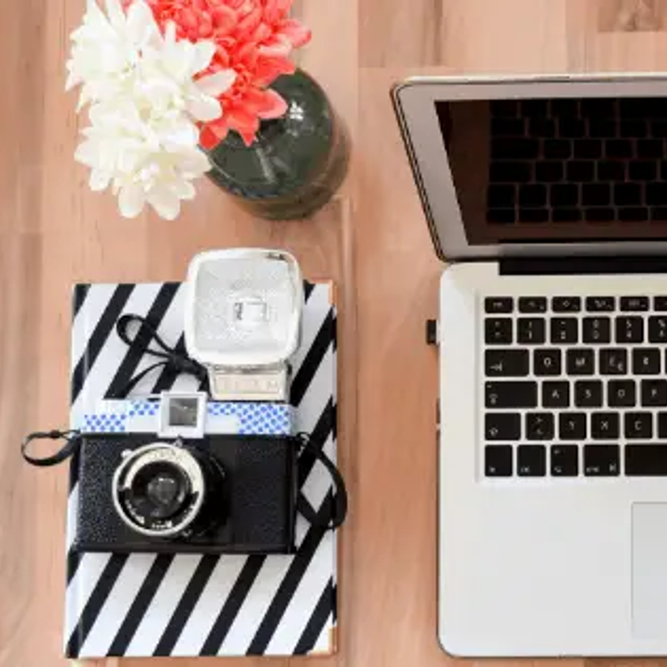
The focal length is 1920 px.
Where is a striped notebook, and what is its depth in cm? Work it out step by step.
Location: (200, 579)
Endpoints: (174, 286), (217, 655)
Apparent size = √((217 − 174)² + (655 − 286)²) = 371 px
True size ≈ 21.5 cm
Distance = focal length × true size / apparent size = 1920 × 21.5 / 371 = 111.3 cm
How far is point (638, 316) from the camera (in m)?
1.094
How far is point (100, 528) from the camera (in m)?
1.096
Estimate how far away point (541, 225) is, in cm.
106.6
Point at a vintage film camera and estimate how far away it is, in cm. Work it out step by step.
Location: (210, 433)
Endpoints: (149, 551), (284, 253)
Apparent size = √((284 − 149)² + (551 − 253)²) = 327 px
True size ≈ 18.7 cm
Distance = focal length × true size / apparent size = 1920 × 18.7 / 327 = 109.8 cm
